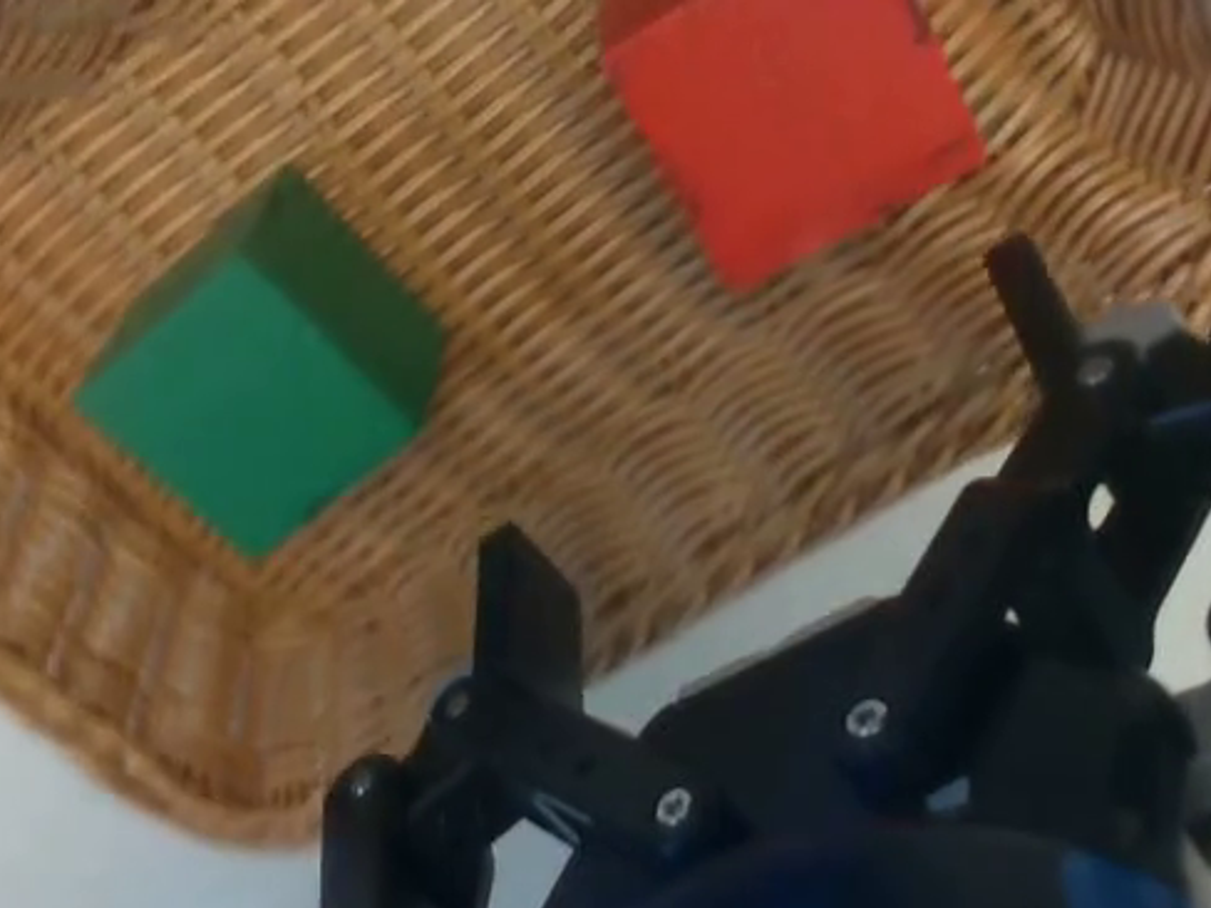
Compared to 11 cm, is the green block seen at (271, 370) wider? no
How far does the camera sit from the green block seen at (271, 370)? 0.288 m
